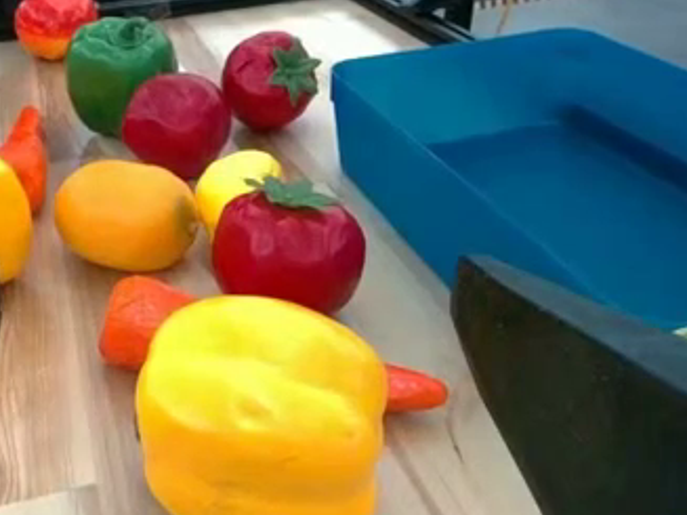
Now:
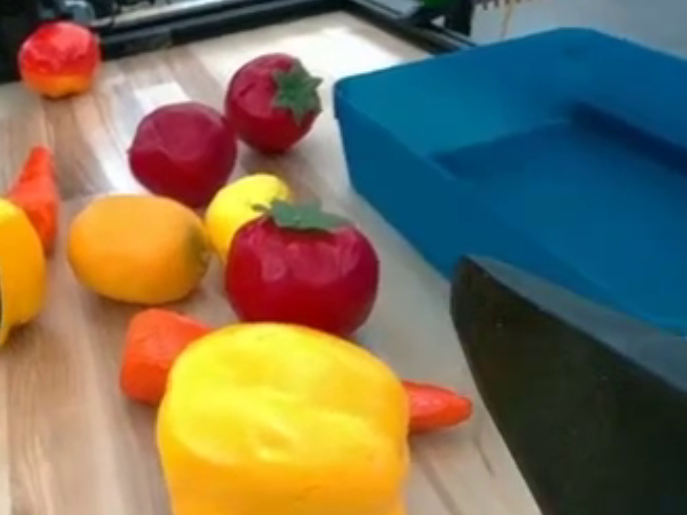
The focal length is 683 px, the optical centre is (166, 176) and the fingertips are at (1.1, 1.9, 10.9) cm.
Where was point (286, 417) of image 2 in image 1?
[267, 389]
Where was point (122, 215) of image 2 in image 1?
[112, 181]
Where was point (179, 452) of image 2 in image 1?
[157, 418]
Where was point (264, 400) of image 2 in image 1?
[246, 372]
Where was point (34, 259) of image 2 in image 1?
[21, 218]
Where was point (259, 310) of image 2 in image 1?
[245, 283]
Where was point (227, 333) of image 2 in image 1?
[212, 304]
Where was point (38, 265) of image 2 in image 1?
[25, 225]
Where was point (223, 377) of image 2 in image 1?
[205, 347]
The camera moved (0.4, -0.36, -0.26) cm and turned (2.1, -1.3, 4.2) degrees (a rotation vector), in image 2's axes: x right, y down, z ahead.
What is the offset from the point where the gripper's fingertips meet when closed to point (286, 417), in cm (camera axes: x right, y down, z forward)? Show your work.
Same point in image 1: (267, 389)
Lens distortion: small
With the camera's turn undone = (267, 389) rotated by (-2.1, 1.3, -4.2) degrees = (301, 409)
Disparity in x = 301 - 286 = 15 px
Pixels from centre = 301 - 166 = 135 px
Depth = (focal length * move right - pixels from centre * move ahead) / disparity = (683 * 0.4 - 135 * (-0.26)) / 15 = (273.2 - (-35.1)) / 15 = 308.3 / 15 = 20.6 cm
Right of the camera = (x - centre x) * depth / focal length = (286 - 166) * 20.6 / 683 = 3.6 cm
Down from the camera = (y - centre y) * depth / focal length = (417 - 176) * 20.6 / 683 = 7.3 cm
From the fingertips = (right, down, depth) - fingertips = (3.6, 7.3, 20.6) - (1.1, 1.9, 10.9) = (2.5, 5.4, 9.7) cm
If I closed now, would that point be between the fingertips? no
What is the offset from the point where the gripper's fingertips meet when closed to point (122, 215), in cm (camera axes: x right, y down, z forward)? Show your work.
Same point in image 1: (112, 181)
Lens distortion: small
With the camera's turn undone = (112, 181) rotated by (-2.1, 1.3, -4.2) degrees = (129, 209)
Disparity in x = 129 - 122 = 7 px, too small to triangulate
Depth by eye ≈ 35.5 cm
Right of the camera = (x - centre x) * depth / focal length = (122 - 166) * 35.5 / 683 = -2.3 cm
Down from the camera = (y - centre y) * depth / focal length = (215 - 176) * 35.5 / 683 = 2.0 cm
From the fingertips = (right, down, depth) - fingertips = (-2.3, 2.0, 35.5) - (1.1, 1.9, 10.9) = (-3.4, 0.1, 24.6) cm
If I closed now, would that point be between the fingertips? no
